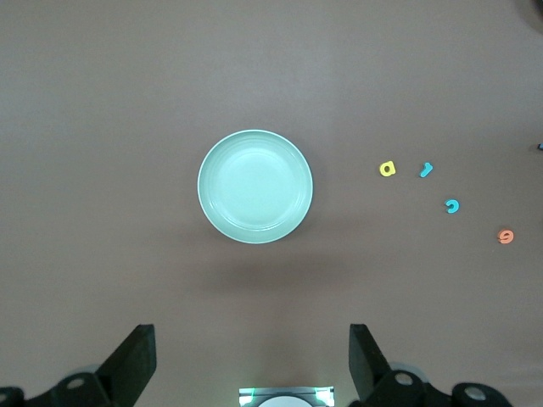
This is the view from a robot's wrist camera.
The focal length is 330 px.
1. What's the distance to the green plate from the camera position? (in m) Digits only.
0.585
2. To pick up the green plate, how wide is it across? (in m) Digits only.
0.196
